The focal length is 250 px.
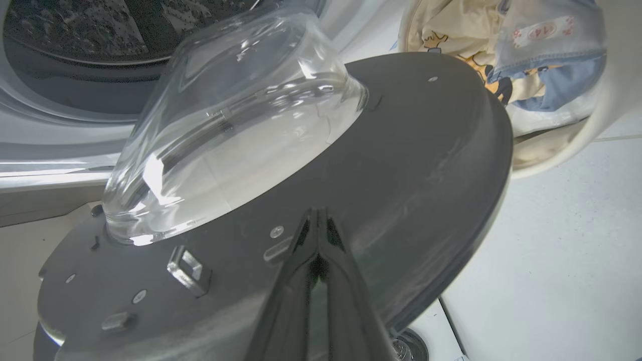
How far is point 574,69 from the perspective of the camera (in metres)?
0.225

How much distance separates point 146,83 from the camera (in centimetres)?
32.9

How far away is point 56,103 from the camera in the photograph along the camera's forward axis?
10.01 inches

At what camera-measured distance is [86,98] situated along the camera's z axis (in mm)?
273
